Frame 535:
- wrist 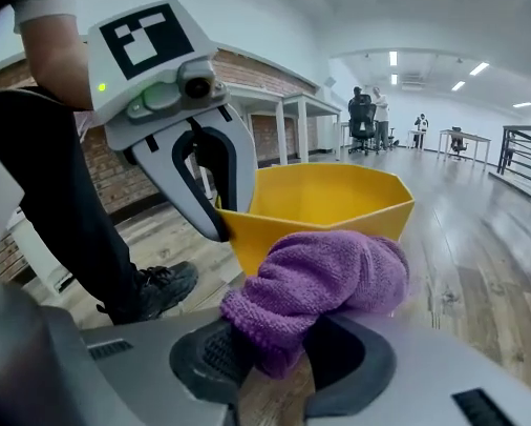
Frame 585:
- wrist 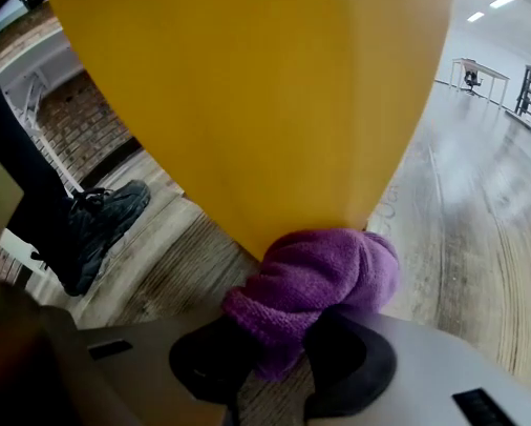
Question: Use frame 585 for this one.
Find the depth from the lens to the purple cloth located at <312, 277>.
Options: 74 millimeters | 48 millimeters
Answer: 74 millimeters

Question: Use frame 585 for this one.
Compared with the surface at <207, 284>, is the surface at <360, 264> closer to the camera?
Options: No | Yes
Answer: Yes

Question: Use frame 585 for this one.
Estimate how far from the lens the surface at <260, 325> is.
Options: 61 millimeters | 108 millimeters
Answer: 61 millimeters

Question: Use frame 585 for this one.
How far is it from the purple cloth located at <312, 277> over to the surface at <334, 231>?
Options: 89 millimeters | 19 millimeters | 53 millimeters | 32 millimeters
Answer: 32 millimeters

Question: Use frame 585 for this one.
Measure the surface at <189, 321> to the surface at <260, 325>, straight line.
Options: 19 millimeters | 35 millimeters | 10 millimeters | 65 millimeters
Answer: 35 millimeters

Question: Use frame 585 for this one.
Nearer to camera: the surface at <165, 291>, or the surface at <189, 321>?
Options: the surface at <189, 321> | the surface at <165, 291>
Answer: the surface at <189, 321>

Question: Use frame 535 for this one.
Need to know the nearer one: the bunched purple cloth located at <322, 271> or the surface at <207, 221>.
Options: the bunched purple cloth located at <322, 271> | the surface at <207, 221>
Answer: the bunched purple cloth located at <322, 271>

